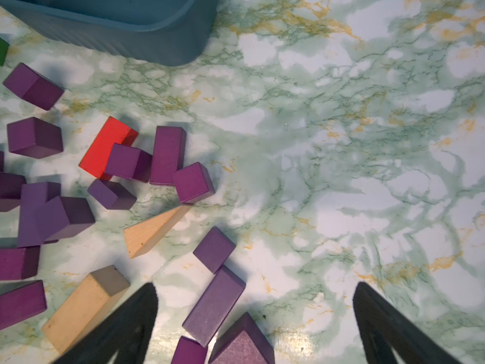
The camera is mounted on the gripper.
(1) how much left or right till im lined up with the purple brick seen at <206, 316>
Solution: left by 4.1 centimeters
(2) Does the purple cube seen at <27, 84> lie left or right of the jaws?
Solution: left
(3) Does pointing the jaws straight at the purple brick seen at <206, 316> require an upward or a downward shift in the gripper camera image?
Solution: down
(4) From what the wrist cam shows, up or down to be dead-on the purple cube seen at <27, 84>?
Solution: up
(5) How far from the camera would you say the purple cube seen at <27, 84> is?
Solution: around 21.3 centimeters
